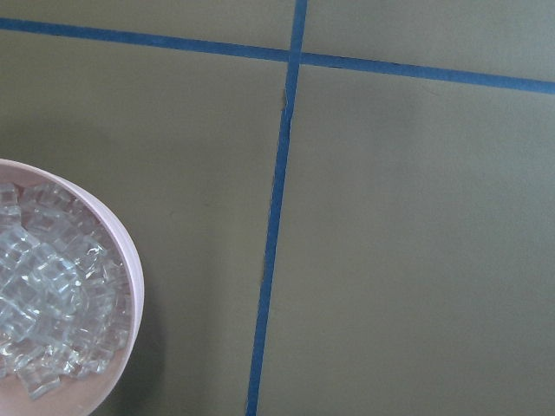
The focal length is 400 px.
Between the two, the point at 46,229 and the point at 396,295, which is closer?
the point at 46,229

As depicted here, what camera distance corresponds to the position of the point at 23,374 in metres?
0.31

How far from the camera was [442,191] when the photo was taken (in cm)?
35.9

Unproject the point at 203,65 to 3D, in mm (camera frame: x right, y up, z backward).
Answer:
(-67, 125, -355)

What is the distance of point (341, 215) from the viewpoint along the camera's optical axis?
1.187ft

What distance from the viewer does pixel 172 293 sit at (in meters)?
0.37

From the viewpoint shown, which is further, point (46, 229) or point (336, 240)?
point (336, 240)

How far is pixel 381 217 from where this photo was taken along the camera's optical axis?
1.186 feet

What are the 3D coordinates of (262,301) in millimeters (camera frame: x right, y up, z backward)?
(-15, -87, -367)

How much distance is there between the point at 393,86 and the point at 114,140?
0.25 meters

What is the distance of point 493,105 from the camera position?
354 millimetres

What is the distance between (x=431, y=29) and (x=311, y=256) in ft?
0.74

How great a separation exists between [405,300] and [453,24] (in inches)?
9.77

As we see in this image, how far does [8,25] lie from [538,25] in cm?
46.8

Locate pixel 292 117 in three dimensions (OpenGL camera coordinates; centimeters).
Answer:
(1.2, 7.9, -35.7)

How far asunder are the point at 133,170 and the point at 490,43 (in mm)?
335

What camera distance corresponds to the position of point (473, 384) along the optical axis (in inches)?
14.58

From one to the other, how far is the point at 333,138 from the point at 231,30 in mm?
130

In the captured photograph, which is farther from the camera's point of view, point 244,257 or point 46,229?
point 244,257

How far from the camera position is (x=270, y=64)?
0.35 metres

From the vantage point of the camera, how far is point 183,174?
361 millimetres
